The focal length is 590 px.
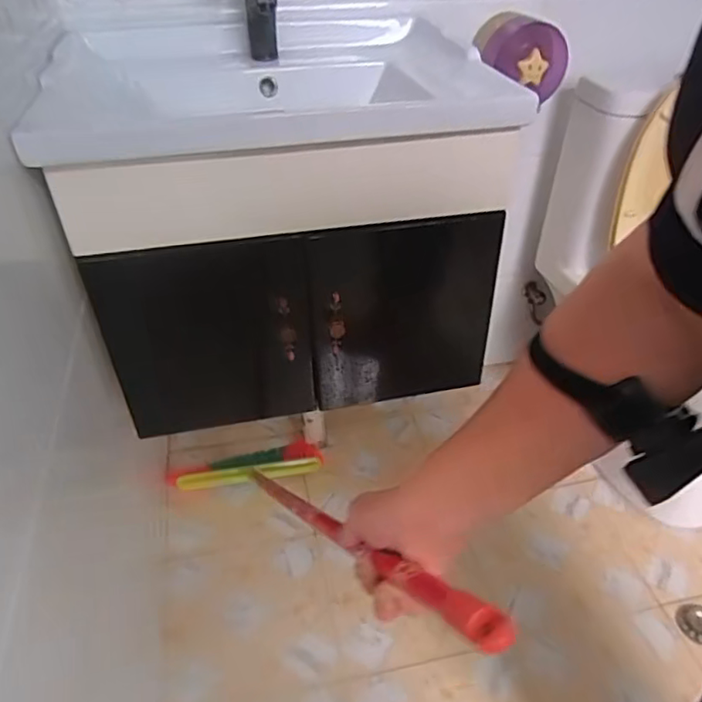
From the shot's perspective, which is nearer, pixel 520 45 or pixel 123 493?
pixel 520 45

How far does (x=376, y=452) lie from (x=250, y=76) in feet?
2.800

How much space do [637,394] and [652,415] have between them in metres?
0.019

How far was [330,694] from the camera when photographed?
3.055ft

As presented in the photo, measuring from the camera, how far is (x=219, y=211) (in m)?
0.744

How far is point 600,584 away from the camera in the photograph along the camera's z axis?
107.0 centimetres

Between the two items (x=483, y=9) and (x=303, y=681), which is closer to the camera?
(x=303, y=681)

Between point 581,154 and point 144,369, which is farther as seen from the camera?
point 581,154

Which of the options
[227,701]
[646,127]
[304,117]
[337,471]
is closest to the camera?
[304,117]

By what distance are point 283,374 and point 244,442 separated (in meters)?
0.491

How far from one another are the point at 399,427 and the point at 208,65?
0.881 meters

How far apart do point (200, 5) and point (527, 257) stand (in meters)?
0.878

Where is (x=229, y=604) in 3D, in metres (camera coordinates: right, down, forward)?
(-0.218, 0.457, 1.044)

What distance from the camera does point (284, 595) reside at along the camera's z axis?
106.9 centimetres

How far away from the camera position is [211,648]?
97.7 cm

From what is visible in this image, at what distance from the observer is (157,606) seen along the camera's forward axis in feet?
3.324

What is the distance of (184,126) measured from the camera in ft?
2.202

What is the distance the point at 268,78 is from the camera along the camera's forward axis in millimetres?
953

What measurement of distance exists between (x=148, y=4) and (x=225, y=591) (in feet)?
3.246

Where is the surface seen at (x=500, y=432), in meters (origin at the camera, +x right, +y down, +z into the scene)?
(0.098, 0.054, 0.380)

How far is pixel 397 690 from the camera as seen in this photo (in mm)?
928

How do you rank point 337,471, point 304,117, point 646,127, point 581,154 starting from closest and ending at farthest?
point 304,117, point 646,127, point 581,154, point 337,471

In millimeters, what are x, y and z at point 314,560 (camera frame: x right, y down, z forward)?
(-70, 407, 1127)
